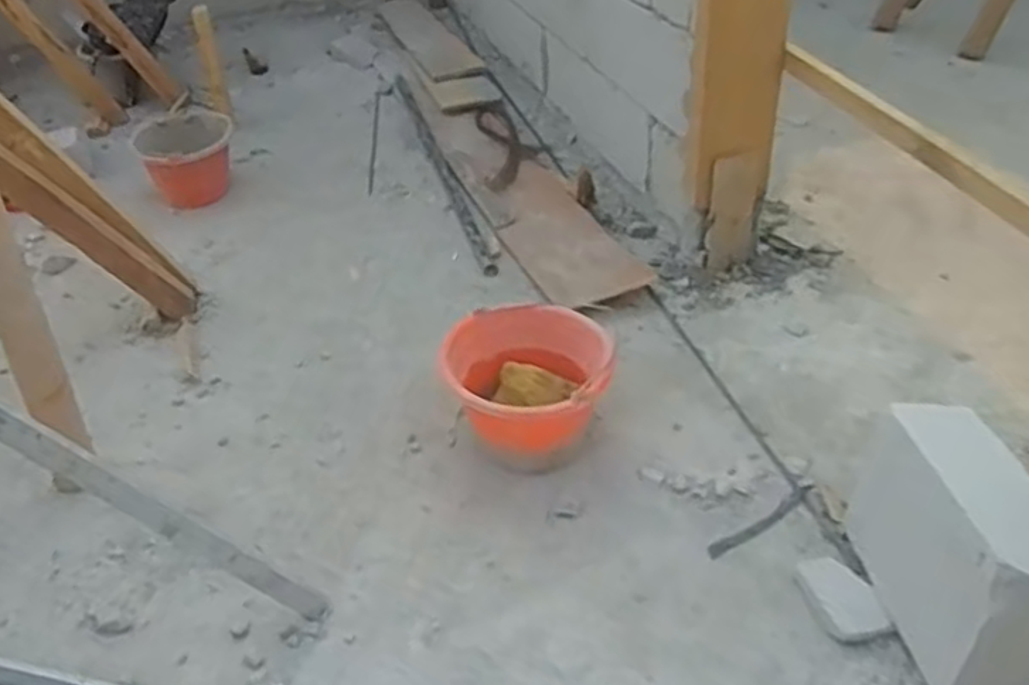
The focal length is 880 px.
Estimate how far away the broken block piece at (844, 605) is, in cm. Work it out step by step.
Endpoints: (818, 558), (863, 642)
Physical span ≈ 11.0 cm
Span in the image = √((863 − 818)² + (642 − 558)²) = 95 px
Distance from the camera = focal length × physical span ÷ span in the image = 880 × 11.0 ÷ 95 = 101.9 cm
